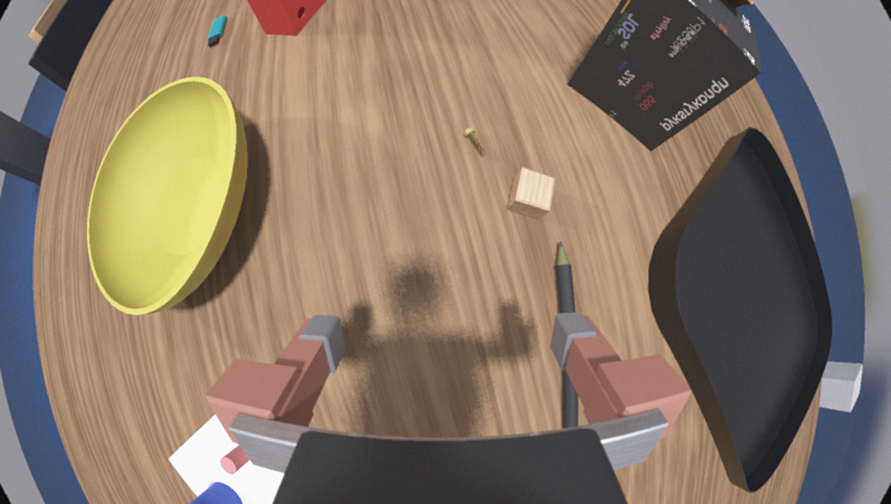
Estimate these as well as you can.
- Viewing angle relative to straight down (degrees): 9 degrees
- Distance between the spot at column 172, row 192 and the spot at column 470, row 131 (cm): 24.0 centimetres
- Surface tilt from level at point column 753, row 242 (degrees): 0 degrees
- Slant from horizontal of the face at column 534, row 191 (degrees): 0 degrees
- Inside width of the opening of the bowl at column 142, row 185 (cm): 16.0 centimetres
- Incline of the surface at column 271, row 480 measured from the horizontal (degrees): 0 degrees
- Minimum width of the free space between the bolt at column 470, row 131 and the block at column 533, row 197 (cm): 2.5 centimetres
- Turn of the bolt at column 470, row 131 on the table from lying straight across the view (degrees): 60 degrees
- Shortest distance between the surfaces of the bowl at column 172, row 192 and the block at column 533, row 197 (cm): 16.0 centimetres
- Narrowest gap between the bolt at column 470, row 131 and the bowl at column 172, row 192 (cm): 14.1 centimetres
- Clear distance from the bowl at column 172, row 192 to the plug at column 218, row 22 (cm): 10.4 centimetres
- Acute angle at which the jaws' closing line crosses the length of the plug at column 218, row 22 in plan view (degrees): 78 degrees
